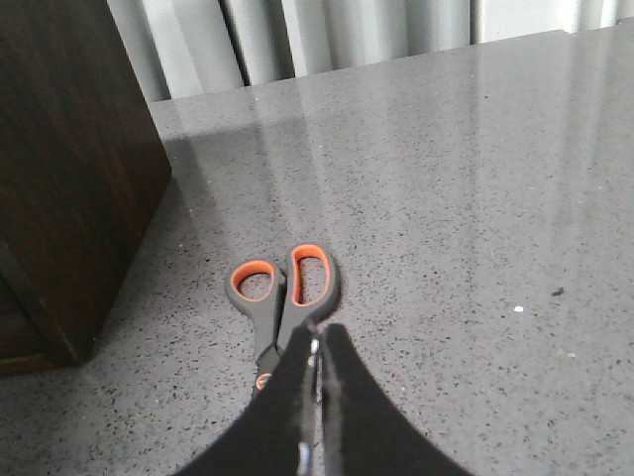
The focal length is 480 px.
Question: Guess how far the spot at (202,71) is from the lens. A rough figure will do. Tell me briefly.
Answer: Close to 71 centimetres.

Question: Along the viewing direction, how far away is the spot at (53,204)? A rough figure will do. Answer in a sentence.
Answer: The depth is 29 centimetres.

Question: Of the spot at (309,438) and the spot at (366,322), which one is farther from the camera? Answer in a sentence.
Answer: I'd go with the spot at (366,322).

